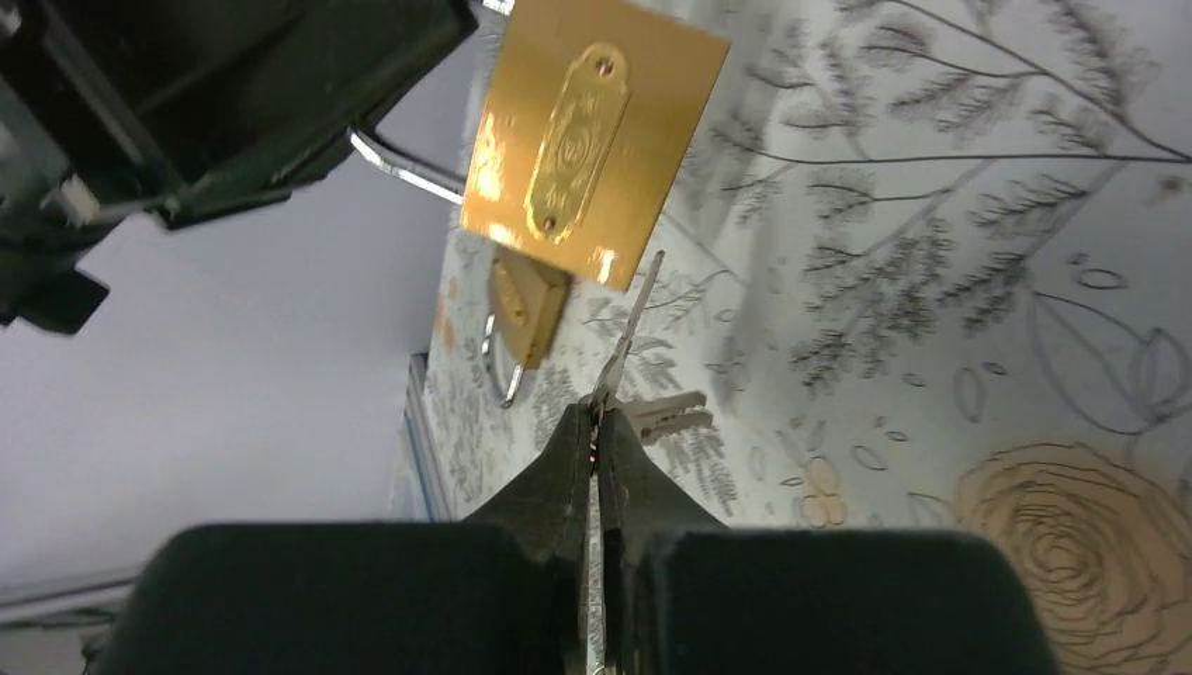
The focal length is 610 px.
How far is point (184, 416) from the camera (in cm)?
52.8
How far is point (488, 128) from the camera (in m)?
0.15
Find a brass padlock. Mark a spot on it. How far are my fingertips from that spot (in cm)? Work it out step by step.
Where the fingertips would meet: pixel (598, 419), depth: about 14.9 cm
Brass padlock: pixel (606, 71), depth: about 14.1 cm
Ahead = object depth - fingertip depth = 14.1 - 14.9 = -0.8 cm
Right of the fingertips: about 0.2 cm
Down from the fingertips: about -8.2 cm
Total distance = sqrt(ahead^2 + right^2 + down^2) = sqrt((-0.8)^2 + 0.2^2 + (-8.2)^2) = 8.2 cm
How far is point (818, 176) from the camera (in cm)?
14.3
